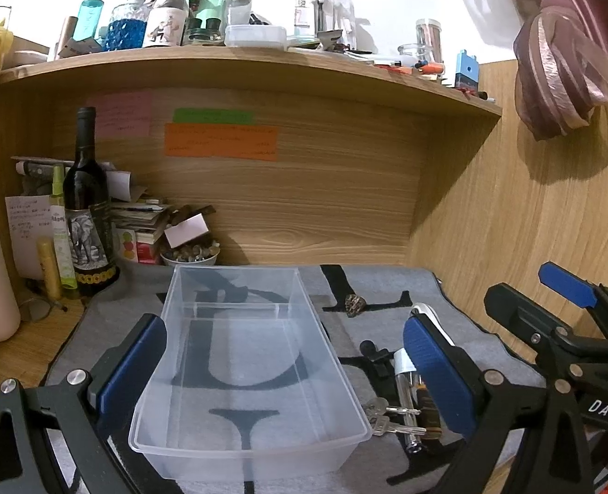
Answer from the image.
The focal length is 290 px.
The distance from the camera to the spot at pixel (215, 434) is 8.3 in.
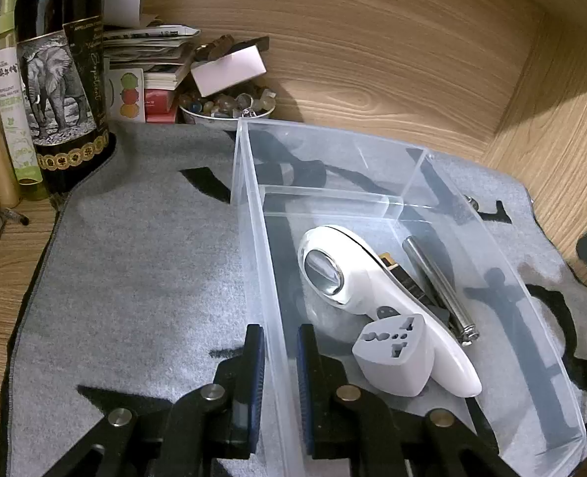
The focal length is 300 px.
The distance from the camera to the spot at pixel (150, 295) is 6.8 in.
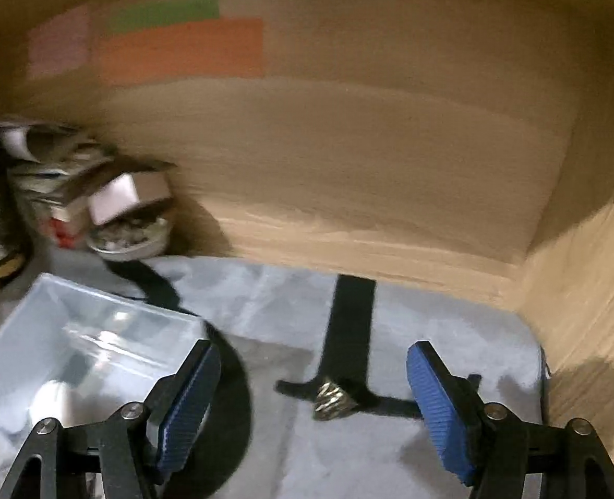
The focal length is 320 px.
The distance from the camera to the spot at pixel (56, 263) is 11.7 in.
